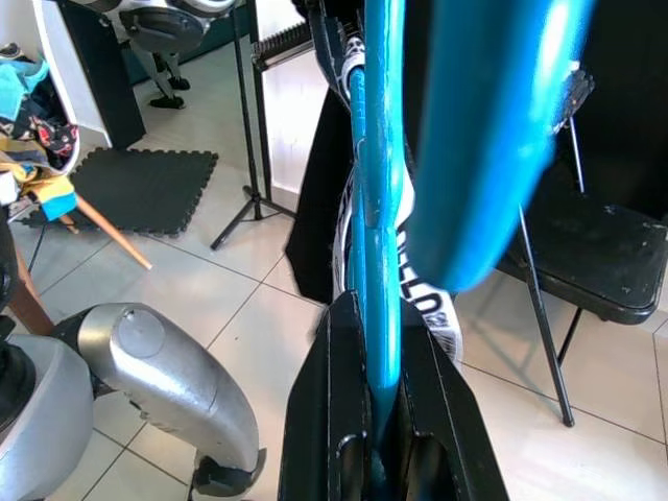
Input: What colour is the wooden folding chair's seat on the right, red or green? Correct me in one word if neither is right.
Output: Black
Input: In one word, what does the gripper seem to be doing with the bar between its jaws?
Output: Gripping
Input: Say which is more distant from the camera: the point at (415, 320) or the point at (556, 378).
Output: point at (556, 378)
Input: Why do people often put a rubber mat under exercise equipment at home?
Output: It protects the floor and helps to cut down on noise and slipping.
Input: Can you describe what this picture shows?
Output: A black gripper is closed around a shiny blue bar above a light tiled floor, with a folding chair, a black foam mat and parts of silver-grey robots around it.
